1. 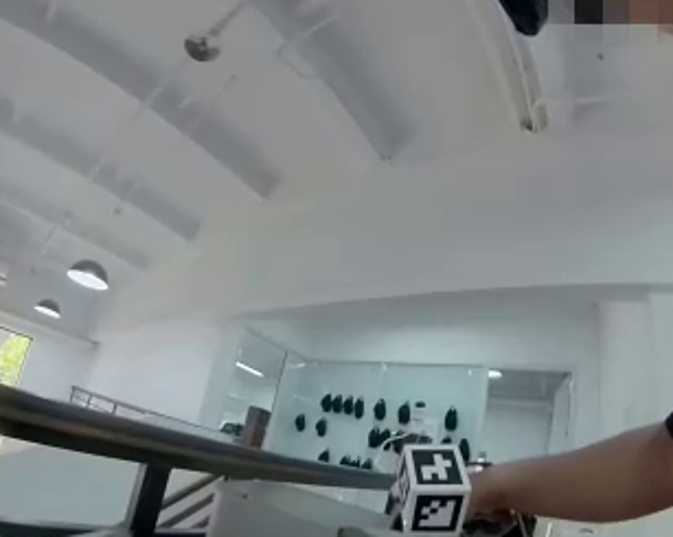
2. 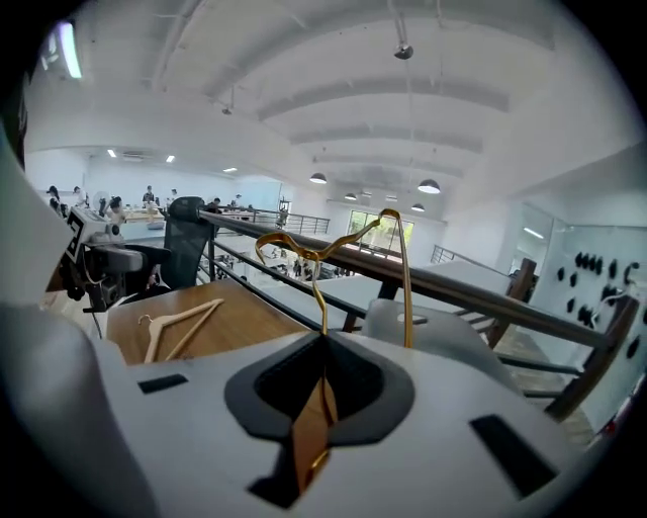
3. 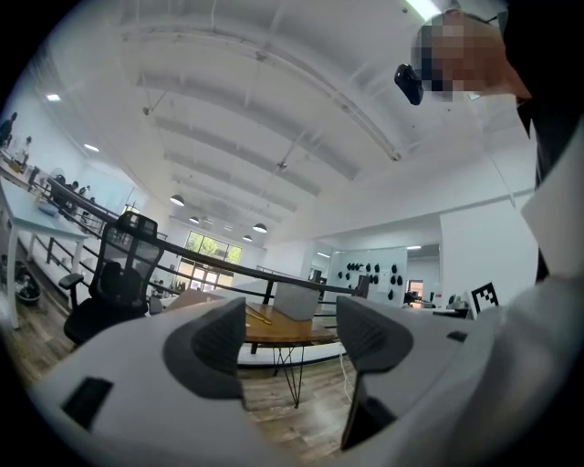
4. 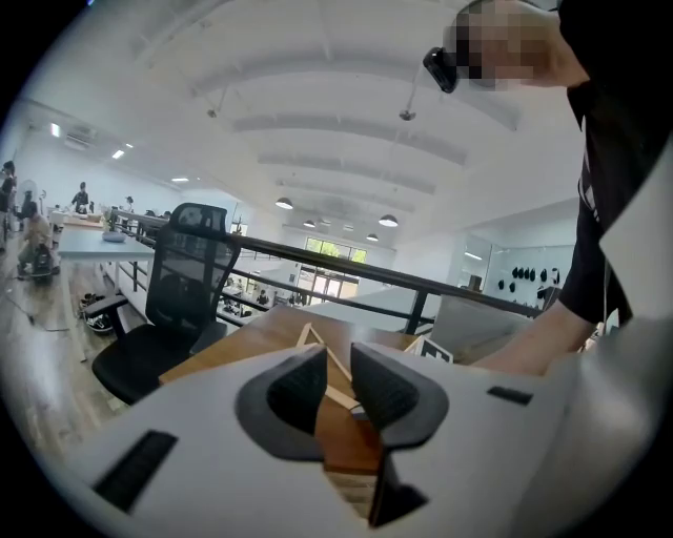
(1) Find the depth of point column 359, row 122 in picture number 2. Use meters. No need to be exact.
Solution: 3.1 m
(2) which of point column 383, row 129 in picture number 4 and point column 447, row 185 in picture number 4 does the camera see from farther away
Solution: point column 447, row 185 in picture number 4
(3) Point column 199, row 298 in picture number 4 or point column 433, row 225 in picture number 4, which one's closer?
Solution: point column 199, row 298 in picture number 4
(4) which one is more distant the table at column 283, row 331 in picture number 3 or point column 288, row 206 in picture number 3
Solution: point column 288, row 206 in picture number 3
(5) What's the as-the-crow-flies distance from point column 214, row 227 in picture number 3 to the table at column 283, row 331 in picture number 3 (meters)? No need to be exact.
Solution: 7.2 m
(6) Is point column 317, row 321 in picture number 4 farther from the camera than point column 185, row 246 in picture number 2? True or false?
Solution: false
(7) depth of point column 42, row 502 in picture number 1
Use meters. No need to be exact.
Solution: 0.9 m
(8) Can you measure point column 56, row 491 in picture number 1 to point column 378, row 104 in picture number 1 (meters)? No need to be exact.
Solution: 3.5 m
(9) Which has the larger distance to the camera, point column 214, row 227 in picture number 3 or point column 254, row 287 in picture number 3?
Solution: point column 214, row 227 in picture number 3
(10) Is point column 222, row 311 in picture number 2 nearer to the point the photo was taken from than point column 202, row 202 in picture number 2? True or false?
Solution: true
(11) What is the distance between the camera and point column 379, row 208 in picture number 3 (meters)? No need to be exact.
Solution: 2.3 m
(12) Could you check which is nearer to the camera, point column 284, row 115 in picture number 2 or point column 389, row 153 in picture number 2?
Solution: point column 284, row 115 in picture number 2
